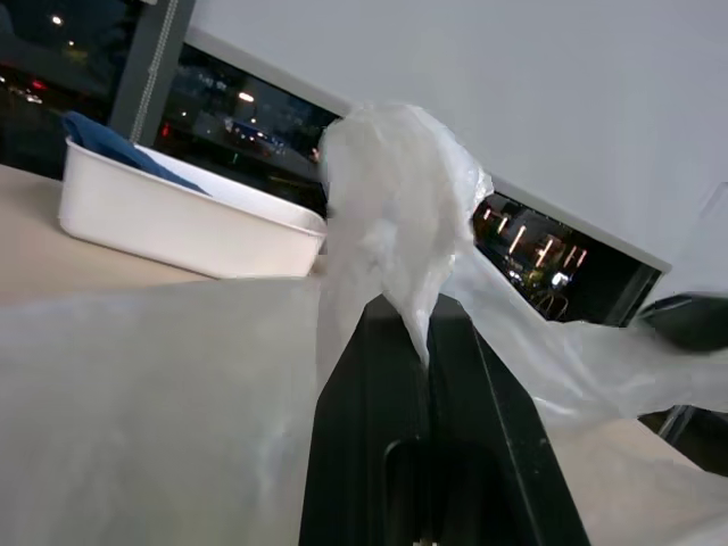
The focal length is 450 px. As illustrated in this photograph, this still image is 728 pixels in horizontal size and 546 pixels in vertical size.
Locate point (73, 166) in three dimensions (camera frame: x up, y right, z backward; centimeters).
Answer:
(9.8, -26.4, -40.3)

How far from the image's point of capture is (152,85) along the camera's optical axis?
29.60 inches

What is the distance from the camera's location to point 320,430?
0.060 meters

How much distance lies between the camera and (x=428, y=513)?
6.4cm

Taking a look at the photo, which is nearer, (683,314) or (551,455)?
(551,455)

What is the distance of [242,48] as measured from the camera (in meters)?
0.822

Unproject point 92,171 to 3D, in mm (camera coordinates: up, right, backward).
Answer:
(94, -248, -405)

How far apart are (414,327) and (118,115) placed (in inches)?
33.73

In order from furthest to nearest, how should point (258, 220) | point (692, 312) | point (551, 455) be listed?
point (258, 220) > point (692, 312) > point (551, 455)

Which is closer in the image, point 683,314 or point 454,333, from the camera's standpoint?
point 454,333

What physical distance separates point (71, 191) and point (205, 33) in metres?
0.515

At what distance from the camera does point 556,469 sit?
0.057 metres

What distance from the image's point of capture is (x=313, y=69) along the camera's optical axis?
866 millimetres

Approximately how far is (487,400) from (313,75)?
2.988 ft

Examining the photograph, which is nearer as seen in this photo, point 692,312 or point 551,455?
point 551,455

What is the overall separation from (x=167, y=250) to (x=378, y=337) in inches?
17.27

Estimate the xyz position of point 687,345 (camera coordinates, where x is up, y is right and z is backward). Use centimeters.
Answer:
(-2.8, 12.8, -17.7)

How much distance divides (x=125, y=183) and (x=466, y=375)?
0.438m

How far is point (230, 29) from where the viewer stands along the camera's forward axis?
801 mm

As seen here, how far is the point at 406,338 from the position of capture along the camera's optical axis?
0.227ft

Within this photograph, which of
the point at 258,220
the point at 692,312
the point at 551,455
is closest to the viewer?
the point at 551,455

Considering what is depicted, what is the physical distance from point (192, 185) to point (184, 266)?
90 millimetres

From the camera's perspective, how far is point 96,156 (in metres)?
0.399
